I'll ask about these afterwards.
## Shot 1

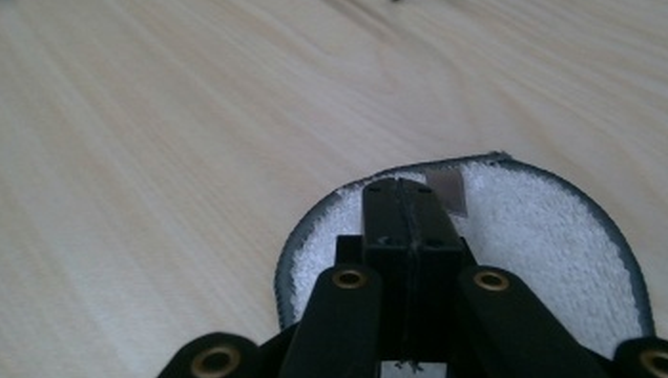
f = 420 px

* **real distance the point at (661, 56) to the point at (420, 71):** 0.090 m
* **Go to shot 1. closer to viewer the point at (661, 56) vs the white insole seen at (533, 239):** The white insole seen at (533, 239)
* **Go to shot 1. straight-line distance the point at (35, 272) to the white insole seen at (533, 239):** 0.155 m
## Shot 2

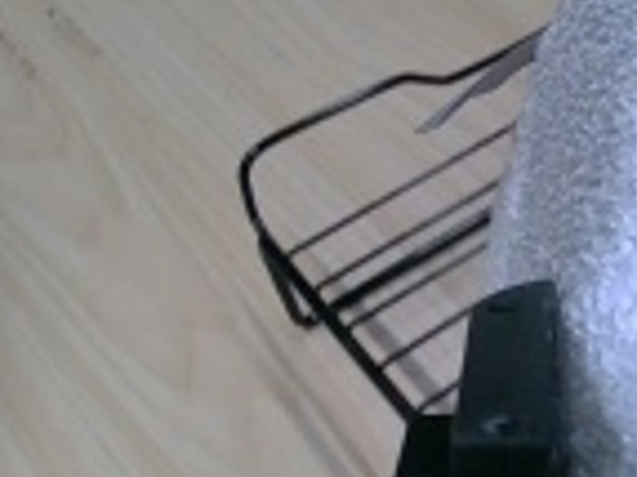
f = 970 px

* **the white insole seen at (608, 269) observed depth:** 0.091 m
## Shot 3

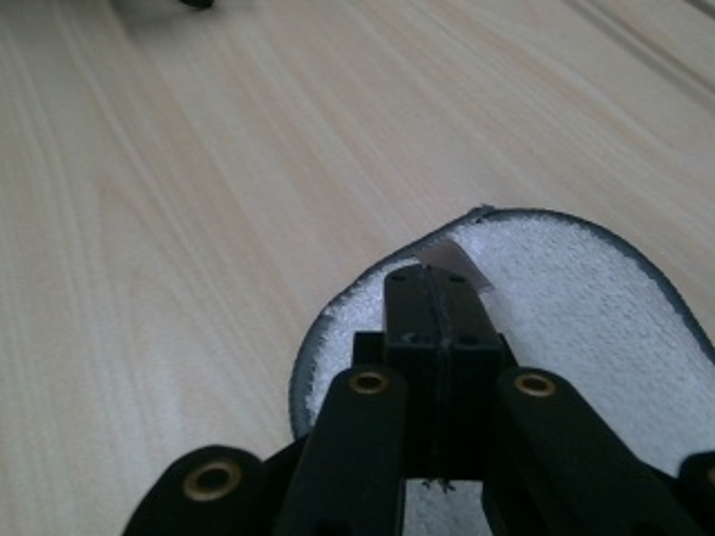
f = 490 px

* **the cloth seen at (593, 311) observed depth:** 0.104 m
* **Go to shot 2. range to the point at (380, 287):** 0.317 m
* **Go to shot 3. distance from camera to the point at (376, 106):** 0.172 m
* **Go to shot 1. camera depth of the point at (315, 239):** 0.108 m
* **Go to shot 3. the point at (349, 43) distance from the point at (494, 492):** 0.171 m
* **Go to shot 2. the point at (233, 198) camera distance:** 0.360 m
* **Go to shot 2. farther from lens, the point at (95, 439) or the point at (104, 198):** The point at (104, 198)
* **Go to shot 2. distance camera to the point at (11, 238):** 0.372 m
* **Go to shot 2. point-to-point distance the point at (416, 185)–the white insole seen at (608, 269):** 0.255 m
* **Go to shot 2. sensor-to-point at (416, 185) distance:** 0.345 m
